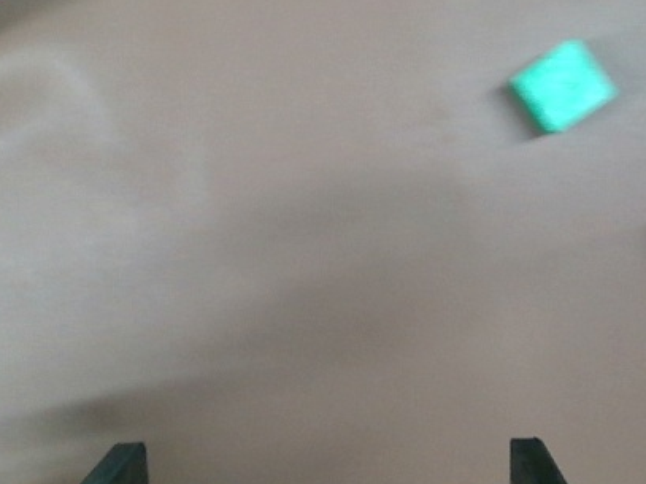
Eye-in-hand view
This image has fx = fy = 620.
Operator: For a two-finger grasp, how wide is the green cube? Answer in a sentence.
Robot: A gripper closing on the green cube needs an opening of about 5.7 cm.
